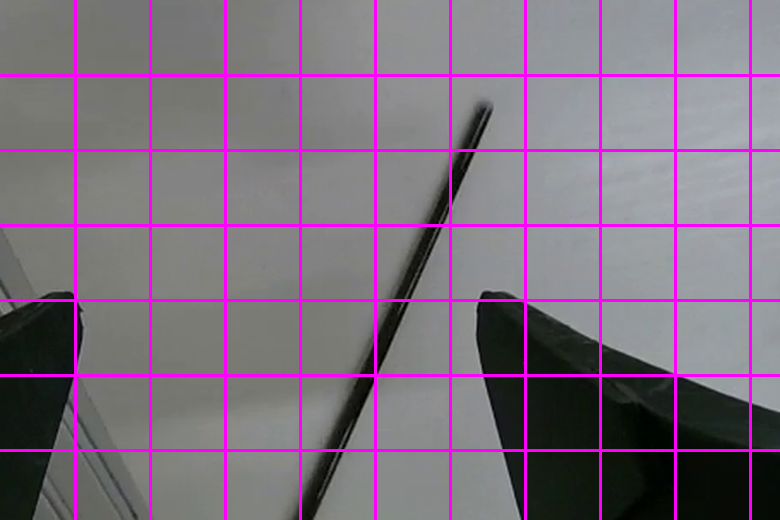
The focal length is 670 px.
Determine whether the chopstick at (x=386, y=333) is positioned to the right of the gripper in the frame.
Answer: Yes.
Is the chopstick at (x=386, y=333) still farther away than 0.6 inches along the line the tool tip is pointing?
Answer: Yes.
